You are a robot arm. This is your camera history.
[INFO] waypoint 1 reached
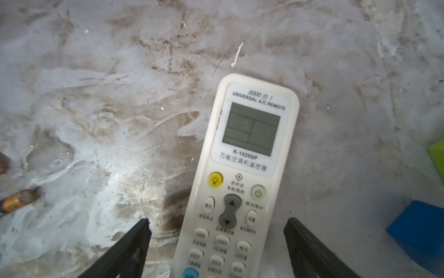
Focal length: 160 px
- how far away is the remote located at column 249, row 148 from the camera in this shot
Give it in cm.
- approx. 9.4 cm
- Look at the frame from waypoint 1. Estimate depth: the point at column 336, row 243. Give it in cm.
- approx. 11.1 cm
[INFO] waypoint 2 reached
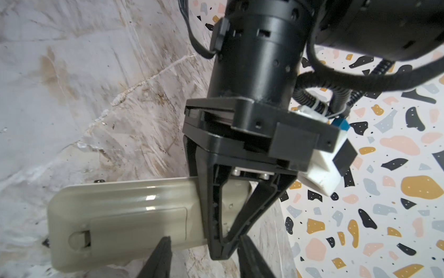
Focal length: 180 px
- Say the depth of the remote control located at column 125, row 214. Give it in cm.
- approx. 9.8 cm
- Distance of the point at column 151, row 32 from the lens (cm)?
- approx. 33.2 cm
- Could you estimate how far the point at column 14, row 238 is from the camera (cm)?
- approx. 11.7 cm
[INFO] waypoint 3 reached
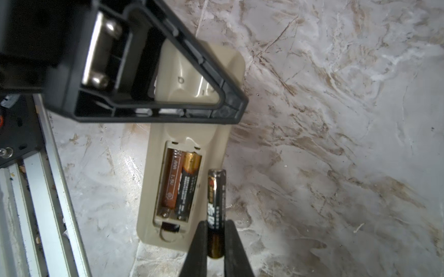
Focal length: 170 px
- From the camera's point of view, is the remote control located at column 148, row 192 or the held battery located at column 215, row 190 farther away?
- the remote control
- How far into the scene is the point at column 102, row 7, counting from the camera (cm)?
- approx. 6.1 cm
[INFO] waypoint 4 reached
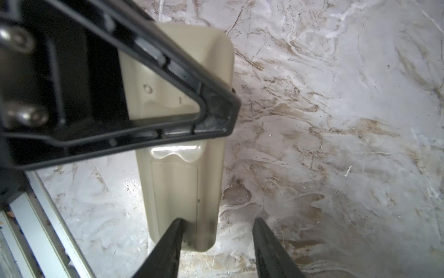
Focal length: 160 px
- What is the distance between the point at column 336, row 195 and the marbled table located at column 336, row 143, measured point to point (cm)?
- approx. 6.5 cm
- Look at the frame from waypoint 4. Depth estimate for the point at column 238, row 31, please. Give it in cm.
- approx. 26.5 cm
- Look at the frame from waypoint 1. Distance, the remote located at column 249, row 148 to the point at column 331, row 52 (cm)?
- approx. 9.1 cm
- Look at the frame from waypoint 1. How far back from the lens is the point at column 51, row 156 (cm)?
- approx. 11.3 cm
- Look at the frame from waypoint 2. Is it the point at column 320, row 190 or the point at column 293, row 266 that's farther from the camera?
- the point at column 293, row 266
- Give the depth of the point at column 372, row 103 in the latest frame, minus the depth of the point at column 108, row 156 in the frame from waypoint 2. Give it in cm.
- 3.8 cm
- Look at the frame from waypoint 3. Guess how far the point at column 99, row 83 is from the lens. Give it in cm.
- approx. 7.1 cm
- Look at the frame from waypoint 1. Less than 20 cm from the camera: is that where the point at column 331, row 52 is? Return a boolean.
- true
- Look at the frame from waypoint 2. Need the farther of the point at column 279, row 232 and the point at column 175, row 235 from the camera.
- the point at column 279, row 232
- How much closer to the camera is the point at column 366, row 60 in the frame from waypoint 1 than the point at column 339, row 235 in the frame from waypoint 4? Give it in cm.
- 7.7 cm
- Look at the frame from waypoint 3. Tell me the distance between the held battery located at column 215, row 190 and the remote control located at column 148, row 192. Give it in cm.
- approx. 4.9 cm
